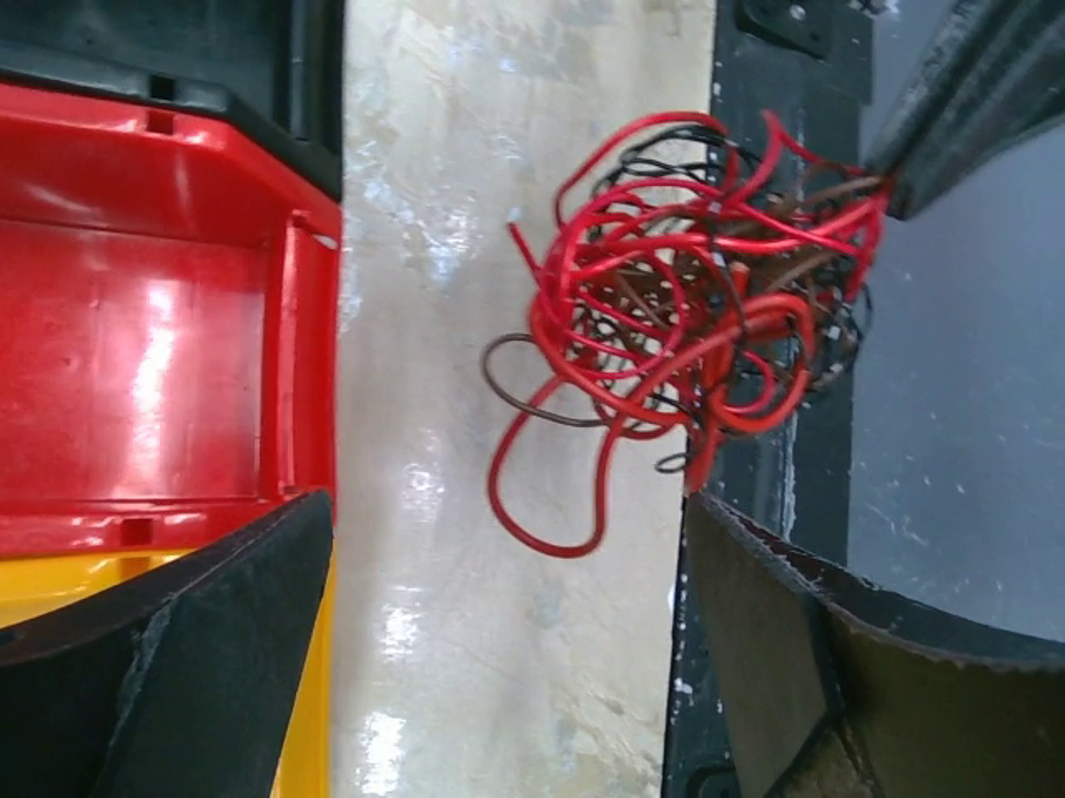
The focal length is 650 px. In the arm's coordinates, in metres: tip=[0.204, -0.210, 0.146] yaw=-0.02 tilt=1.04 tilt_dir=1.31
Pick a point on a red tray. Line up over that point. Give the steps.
Red tray: pixel (168, 258)
Going straight down, the gripper lands at: (398, 507)
Offset right in the picture ≈ -0.092 m
Offset up in the picture ≈ 0.093 m
Picture right, in the arm's axes = (cos(yaw), sin(yaw)) = (cos(-0.02), sin(-0.02)) = (1.000, -0.020)
Picture up, in the arm's axes = (-sin(yaw), cos(yaw)) = (0.020, 1.000)
Move = offset right * picture right + offset up * picture up = -0.092 * (1.000, -0.020) + 0.093 * (0.020, 1.000) = (-0.090, 0.095) m
Target = tip + move = (0.204, -0.210) + (-0.090, 0.095) = (0.114, -0.115) m
Length of the move = sqrt((-0.090)^2 + 0.095^2) = 0.131 m
Lined up before the move (within 0.02 m)? 0.131 >= 0.02, so no
